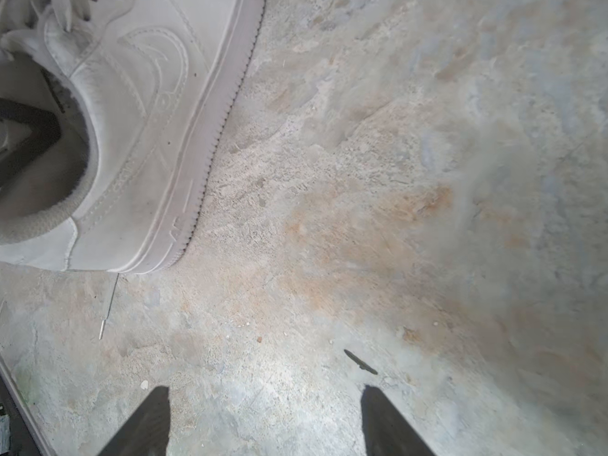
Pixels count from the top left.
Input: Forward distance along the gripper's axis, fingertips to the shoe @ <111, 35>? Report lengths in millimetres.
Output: 127
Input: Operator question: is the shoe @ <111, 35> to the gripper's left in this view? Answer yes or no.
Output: yes
